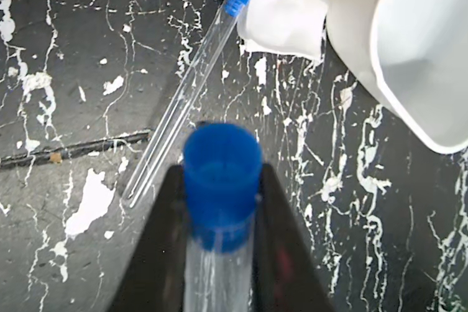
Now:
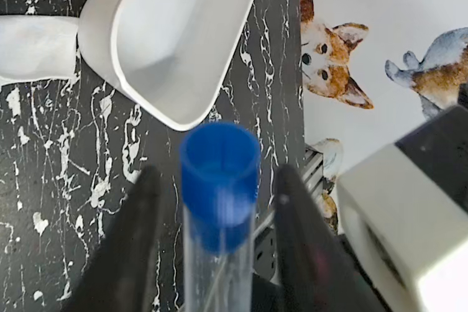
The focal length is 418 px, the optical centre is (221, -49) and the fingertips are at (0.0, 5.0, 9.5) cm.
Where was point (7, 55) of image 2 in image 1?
[260, 22]
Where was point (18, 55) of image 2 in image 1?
[270, 24]
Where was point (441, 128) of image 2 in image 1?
out of view
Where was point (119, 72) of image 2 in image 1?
[377, 68]
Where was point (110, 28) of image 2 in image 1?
[371, 16]
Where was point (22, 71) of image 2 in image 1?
[272, 42]
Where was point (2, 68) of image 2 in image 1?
[255, 34]
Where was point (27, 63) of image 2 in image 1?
[277, 34]
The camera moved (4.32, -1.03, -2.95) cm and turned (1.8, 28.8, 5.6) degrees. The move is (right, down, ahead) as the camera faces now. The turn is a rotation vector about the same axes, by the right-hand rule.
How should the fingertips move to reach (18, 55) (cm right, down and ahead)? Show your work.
Same point in image 1: (270, 24)
Lens distortion: small
Corrected for the turn = (270, 24) rotated by (-1.8, -28.8, -5.6) degrees = (60, 49)
Shift in x = 60 - 18 = 42 px
Pixels from centre = 60 - 221 = -161 px
Depth = (focal length · move right - pixels from centre · move ahead) / shift = (418 · 4.32 - (-161) · (-2.95)) / 42 = (1805.76 - 474.95) / 42 = 1330.81 / 42 = 31.7 cm
Right of the camera ≈ -15.4 cm
Down from the camera ≈ 7.4 cm
Offset = (right, down, depth) - fingertips = (-15.4, 7.4, 31.7) - (0.0, 5.0, 9.5) = (-15.4, 2.4, 22.2) cm
Is that point where the fingertips would close? no
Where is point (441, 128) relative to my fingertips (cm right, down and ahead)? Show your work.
Same point in image 1: out of view, so can't triangulate
Estimated depth ≈ 12.8 cm
Right of the camera ≈ 6.8 cm
Down from the camera ≈ 5.1 cm
Offset = (right, down, depth) - fingertips = (6.8, 5.1, 12.8) - (0.0, 5.0, 9.5) = (6.8, 0.1, 3.3) cm
Is that point where the fingertips would close? no
